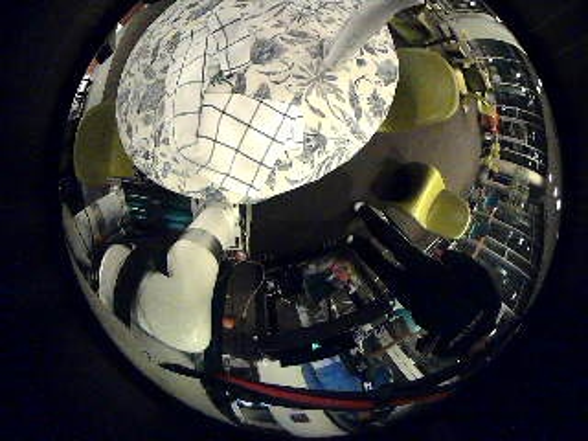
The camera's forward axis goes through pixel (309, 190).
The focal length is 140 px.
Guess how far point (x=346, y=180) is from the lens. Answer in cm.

Estimated at 124.7 cm.

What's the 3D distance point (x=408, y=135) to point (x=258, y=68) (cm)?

Close to 168.9 cm.

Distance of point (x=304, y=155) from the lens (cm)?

Point (x=304, y=155) sits about 30.5 cm away.

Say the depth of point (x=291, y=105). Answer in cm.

That's 25.7 cm.

